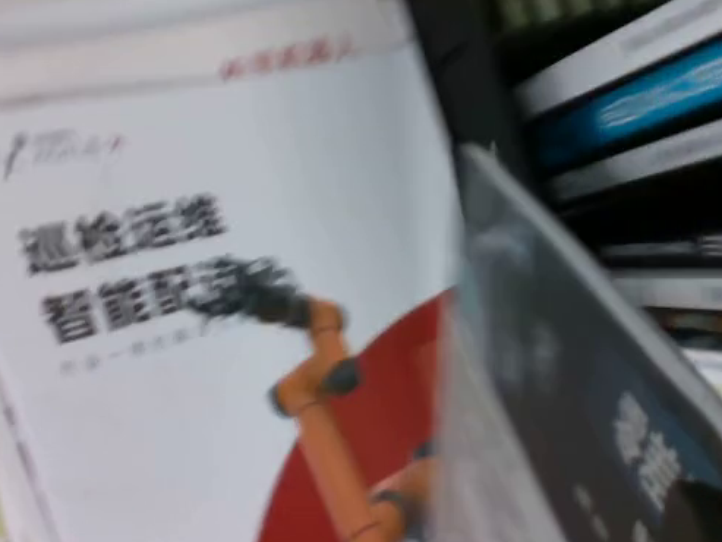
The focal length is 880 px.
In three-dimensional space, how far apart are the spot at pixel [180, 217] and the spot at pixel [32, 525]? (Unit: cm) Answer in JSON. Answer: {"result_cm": 13.6}
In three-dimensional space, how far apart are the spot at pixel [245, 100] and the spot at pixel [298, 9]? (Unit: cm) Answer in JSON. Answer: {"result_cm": 6.3}
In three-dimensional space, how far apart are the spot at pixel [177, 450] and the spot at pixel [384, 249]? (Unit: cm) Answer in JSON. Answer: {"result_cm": 12.6}
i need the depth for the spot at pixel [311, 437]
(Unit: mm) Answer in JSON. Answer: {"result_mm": 383}
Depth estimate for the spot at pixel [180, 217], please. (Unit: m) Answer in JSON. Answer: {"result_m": 0.380}
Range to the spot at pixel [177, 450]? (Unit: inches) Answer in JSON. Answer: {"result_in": 14.3}
